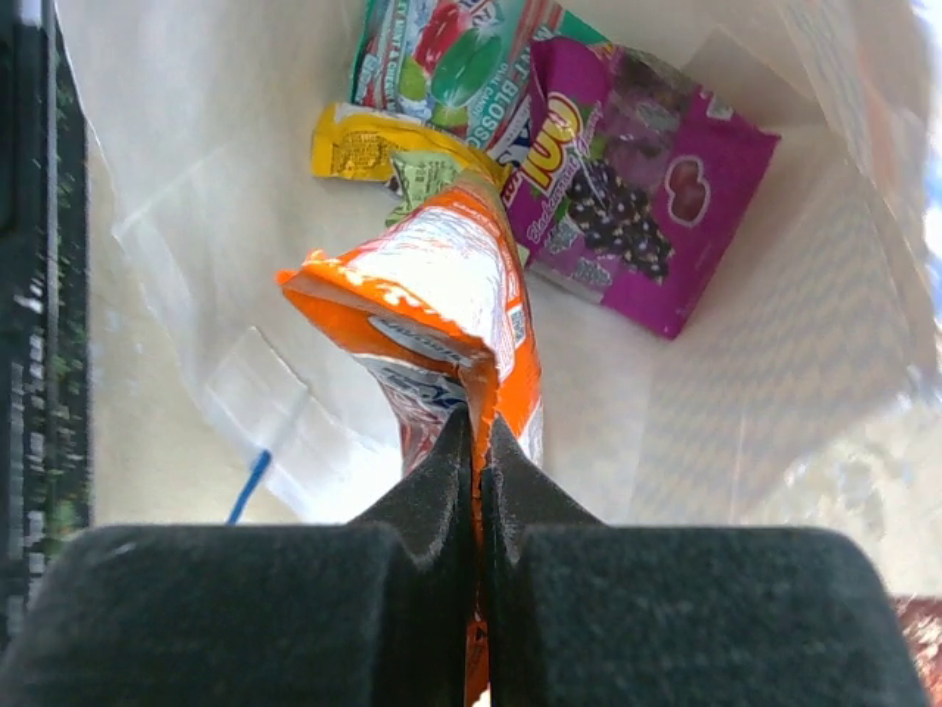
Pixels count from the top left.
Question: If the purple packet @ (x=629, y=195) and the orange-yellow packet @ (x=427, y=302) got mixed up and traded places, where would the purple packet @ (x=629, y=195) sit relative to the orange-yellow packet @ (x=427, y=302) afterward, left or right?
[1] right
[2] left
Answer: [2]

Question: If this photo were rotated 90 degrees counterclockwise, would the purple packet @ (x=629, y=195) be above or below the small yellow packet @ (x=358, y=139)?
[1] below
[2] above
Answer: [2]

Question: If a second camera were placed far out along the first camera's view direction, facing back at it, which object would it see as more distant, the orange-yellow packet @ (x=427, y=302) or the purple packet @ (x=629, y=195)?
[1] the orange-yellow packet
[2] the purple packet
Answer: [1]

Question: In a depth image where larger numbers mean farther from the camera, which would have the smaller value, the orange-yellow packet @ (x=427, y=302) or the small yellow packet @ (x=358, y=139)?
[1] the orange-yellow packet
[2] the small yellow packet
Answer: [1]

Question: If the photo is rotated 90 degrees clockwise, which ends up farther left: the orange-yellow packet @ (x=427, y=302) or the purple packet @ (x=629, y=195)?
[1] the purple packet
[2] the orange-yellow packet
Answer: [2]

